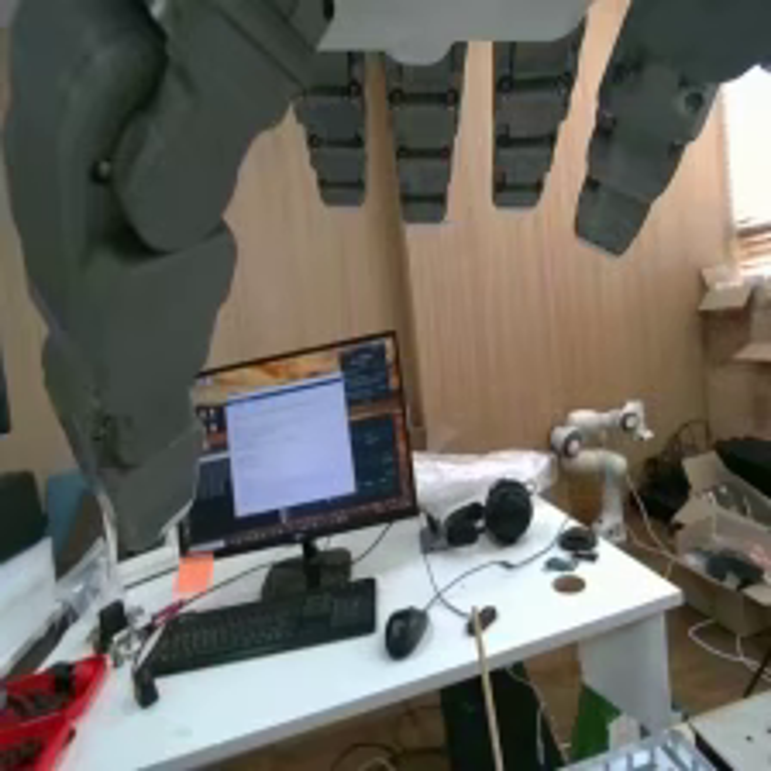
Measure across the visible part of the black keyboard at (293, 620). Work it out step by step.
True size ~ 42.2 cm
Endpoints: (153, 649), (372, 605)
Size in pixels = sqrt((372 - 153)**2 + (649 - 605)**2) = 223 px
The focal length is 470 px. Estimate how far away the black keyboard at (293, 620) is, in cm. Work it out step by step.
Distance from the camera = focal length * true size / size in pixels = 470 * 42.2 / 223 = 88.9 cm
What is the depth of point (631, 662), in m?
0.80
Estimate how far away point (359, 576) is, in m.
1.05
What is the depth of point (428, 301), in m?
2.59
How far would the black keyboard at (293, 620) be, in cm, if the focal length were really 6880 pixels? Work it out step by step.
Distance from the camera = focal length * true size / size in pixels = 6880 * 42.2 / 223 = 1302.0 cm
